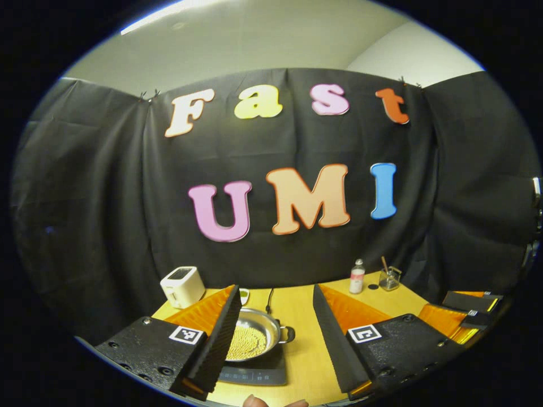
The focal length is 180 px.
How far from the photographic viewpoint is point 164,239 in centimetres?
80.3

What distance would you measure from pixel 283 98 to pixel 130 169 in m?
0.878

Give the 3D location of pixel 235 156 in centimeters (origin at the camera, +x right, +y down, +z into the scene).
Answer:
(-16.0, -23.9, 77.0)

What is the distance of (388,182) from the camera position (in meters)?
0.739

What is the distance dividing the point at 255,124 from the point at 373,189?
65.1 cm

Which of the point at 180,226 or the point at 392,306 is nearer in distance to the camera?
the point at 392,306

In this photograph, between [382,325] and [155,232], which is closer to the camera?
[382,325]

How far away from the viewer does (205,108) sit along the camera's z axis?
2.568 feet

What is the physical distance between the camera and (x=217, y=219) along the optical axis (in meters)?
0.793

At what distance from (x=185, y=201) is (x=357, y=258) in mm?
898

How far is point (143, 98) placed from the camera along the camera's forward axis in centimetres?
79.0

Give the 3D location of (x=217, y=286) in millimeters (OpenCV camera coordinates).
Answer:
(-282, 484, 815)

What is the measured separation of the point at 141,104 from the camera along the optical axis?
0.763 m

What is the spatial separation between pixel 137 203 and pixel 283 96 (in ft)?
3.119

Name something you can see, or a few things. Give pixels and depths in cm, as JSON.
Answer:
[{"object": "table", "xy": [304, 316], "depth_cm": 55.9}]

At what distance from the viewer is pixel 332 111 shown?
2.381 ft

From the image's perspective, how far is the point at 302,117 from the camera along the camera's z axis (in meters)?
0.738

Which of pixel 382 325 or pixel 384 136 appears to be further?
pixel 384 136
